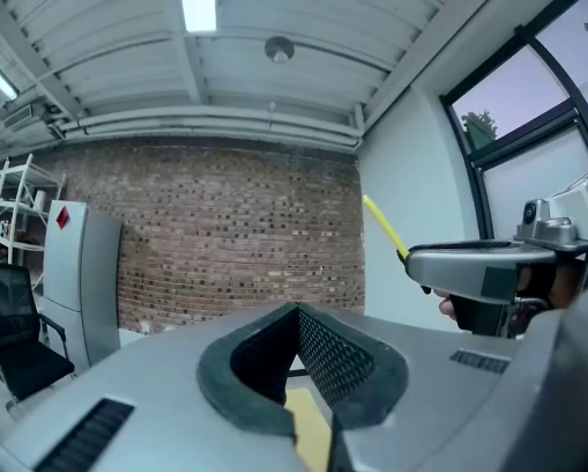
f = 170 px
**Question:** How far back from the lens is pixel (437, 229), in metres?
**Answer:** 1.00 metres

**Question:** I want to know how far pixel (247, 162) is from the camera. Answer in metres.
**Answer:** 1.69 metres

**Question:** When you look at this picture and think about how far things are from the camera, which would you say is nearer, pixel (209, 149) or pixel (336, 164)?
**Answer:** pixel (209, 149)

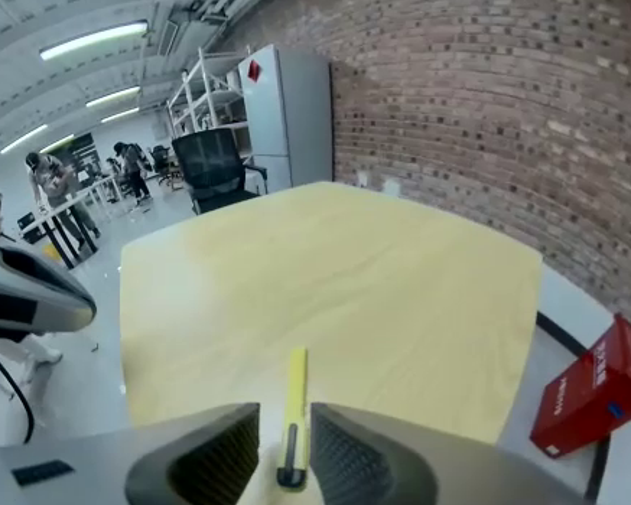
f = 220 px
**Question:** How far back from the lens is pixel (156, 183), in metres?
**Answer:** 4.55 metres

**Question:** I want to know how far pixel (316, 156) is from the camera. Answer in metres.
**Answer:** 1.84 metres

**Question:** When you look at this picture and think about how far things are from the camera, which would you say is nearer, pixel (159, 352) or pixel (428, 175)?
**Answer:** pixel (159, 352)

